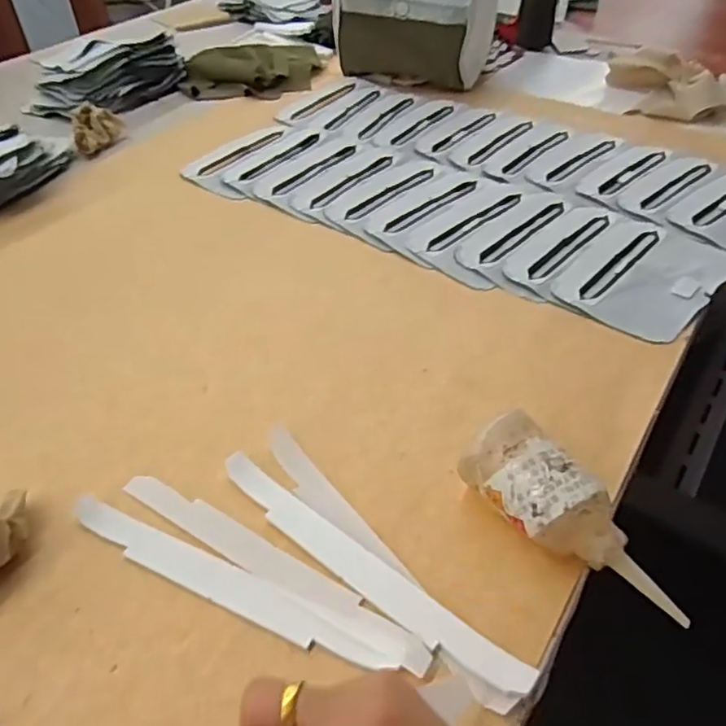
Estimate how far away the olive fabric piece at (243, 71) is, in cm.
102.4
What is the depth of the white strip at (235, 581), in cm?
40.5
